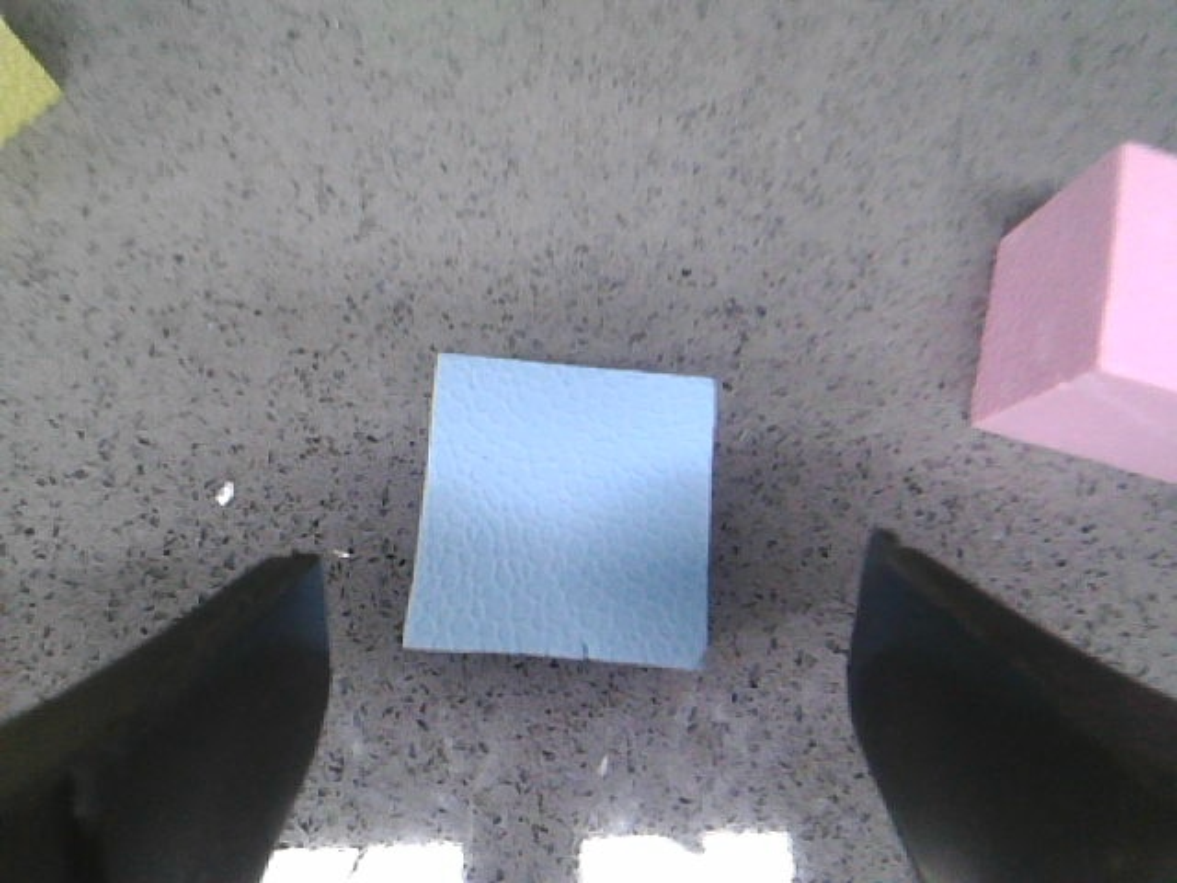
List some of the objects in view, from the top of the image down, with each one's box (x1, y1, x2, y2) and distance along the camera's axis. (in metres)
- yellow block: [0, 18, 61, 143]; 0.253 m
- pink block: [973, 143, 1177, 482]; 0.210 m
- light blue cube: [405, 355, 717, 668]; 0.183 m

